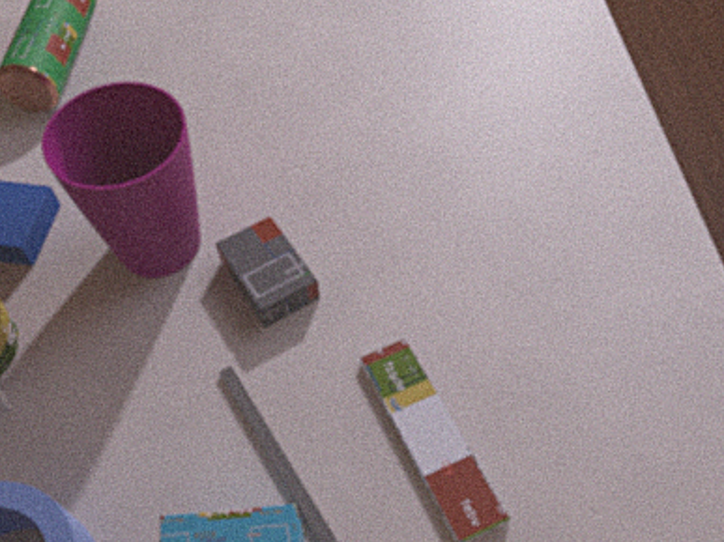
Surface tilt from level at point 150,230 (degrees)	83 degrees
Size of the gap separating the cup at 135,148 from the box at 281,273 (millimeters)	17mm
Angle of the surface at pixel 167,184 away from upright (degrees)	5 degrees
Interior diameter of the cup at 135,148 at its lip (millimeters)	89mm
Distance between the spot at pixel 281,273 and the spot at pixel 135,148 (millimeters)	142mm
